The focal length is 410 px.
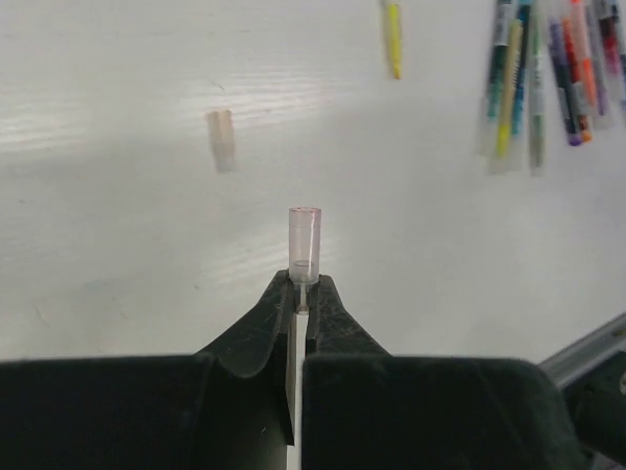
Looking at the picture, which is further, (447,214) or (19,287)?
(447,214)

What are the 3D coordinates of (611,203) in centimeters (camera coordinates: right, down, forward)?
(31.7, -3.4, 42.2)

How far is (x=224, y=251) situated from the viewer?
0.235 meters

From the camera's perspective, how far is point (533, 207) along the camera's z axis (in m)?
0.360

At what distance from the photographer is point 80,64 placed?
18.9 centimetres

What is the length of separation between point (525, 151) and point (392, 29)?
0.546ft

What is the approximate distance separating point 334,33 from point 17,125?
0.173 m

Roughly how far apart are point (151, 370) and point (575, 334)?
0.504m

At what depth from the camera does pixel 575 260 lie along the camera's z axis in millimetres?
406

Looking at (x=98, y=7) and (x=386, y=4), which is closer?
(x=98, y=7)

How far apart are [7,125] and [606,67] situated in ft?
1.543

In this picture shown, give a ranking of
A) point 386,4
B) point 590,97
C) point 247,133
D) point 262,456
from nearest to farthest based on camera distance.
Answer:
point 262,456 < point 247,133 < point 386,4 < point 590,97

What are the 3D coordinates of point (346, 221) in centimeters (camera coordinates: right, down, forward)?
(2.2, -0.9, 27.0)

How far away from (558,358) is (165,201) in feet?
1.378

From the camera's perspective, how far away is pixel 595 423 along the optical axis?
0.409m

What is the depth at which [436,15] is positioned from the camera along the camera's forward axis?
277 mm

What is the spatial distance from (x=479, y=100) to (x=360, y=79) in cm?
11.0

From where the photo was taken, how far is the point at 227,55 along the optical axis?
21.9 centimetres

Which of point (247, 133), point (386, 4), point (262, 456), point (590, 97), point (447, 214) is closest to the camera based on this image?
point (262, 456)

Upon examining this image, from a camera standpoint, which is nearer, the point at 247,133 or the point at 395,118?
the point at 247,133

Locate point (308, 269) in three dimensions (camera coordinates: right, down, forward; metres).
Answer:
(-0.001, 0.011, 0.129)

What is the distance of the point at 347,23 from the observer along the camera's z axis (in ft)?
0.813

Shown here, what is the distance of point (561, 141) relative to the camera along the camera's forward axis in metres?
0.365
